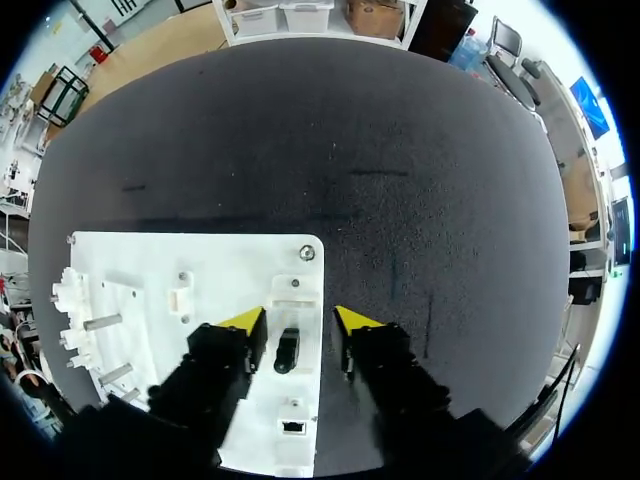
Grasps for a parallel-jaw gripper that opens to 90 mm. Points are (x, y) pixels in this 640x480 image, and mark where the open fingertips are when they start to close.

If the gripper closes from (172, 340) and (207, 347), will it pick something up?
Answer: No

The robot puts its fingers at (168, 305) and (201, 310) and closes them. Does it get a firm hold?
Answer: Yes

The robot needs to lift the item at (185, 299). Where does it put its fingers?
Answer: [[166, 298], [202, 302]]

